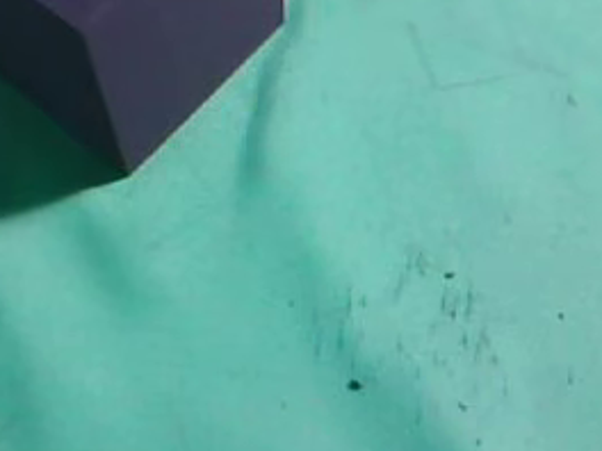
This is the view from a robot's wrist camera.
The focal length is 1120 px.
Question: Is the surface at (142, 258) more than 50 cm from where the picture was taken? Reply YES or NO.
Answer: NO.

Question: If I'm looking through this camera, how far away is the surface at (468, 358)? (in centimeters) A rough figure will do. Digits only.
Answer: 34

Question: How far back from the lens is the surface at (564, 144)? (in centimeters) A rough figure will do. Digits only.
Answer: 38

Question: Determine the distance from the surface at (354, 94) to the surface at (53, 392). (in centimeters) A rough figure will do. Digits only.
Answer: 14

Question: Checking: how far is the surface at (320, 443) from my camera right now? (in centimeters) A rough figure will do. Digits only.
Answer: 33

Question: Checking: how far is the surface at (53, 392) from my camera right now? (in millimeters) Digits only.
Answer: 340

